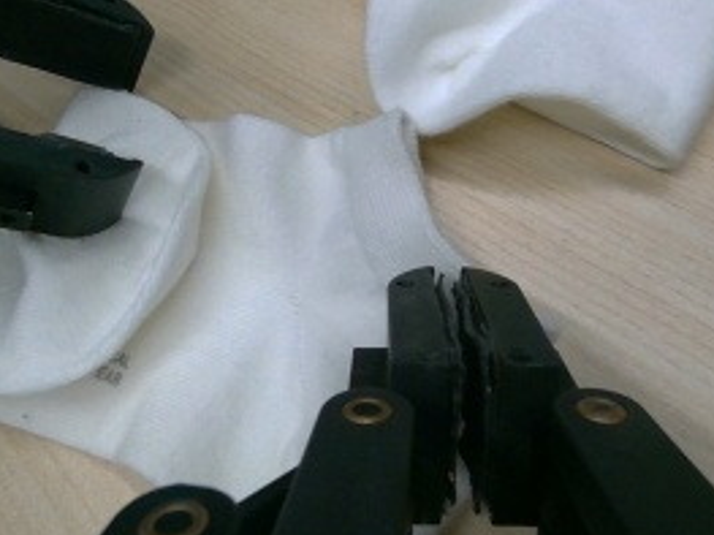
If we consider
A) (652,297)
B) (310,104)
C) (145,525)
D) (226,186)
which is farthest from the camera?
(310,104)

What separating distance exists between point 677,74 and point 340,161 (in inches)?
2.71

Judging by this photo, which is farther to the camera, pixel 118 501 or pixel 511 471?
pixel 118 501

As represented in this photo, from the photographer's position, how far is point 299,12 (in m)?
0.165

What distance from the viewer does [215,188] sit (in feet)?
0.422

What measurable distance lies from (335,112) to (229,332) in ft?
0.215

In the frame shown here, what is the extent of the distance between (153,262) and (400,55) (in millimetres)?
68

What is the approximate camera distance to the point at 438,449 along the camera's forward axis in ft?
0.240

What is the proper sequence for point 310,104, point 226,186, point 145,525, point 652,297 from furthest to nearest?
point 310,104, point 226,186, point 652,297, point 145,525

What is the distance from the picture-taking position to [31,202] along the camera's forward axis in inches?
4.79

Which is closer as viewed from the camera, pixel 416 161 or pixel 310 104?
pixel 416 161

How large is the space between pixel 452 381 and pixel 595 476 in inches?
0.84

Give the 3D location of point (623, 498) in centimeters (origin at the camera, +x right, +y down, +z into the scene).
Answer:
(2.4, 2.1, 5.2)

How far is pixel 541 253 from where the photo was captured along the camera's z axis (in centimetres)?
11.8

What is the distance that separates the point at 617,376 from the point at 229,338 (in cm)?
7.0

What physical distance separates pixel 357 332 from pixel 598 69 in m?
0.070

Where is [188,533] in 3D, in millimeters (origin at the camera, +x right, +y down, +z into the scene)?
(-16, 25, 55)

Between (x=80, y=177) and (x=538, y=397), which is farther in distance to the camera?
(x=80, y=177)

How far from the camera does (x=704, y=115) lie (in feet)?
0.375

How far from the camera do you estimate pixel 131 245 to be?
0.118 metres

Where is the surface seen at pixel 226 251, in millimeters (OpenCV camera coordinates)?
(-26, -3, 119)

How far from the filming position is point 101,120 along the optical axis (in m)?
0.153

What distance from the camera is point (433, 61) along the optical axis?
0.131 metres
